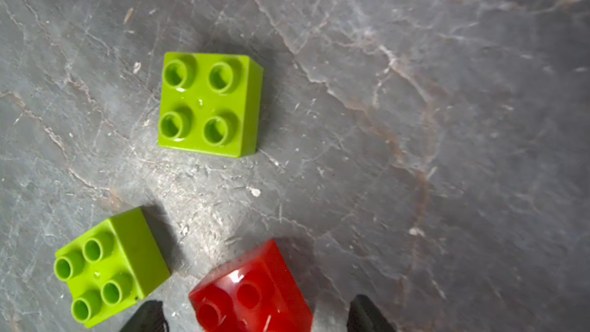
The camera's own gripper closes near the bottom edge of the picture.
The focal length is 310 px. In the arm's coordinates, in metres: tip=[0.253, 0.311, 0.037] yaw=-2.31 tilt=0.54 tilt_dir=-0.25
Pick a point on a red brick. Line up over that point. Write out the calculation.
Red brick: pixel (250, 315)
Where the gripper would land: (258, 319)
Offset right in the picture ≈ -0.003 m
Offset up in the picture ≈ 0.001 m
Picture right, in the arm's axes = (cos(yaw), sin(yaw)) = (cos(-2.31), sin(-2.31)) = (-0.674, -0.739)
Picture up, in the arm's axes = (-sin(yaw), cos(yaw)) = (0.739, -0.674)
Move = offset right · picture right + offset up · picture up = -0.003 · (-0.674, -0.739) + 0.001 · (0.739, -0.674) = (0.003, 0.002) m
New position = tip + move = (0.253, 0.311) + (0.003, 0.002) = (0.256, 0.313) m
Length of the move = √(0.003² + 0.002²) = 0.004 m
Lined up already (within 0.02 m)? 0.004 < 0.02, so yes
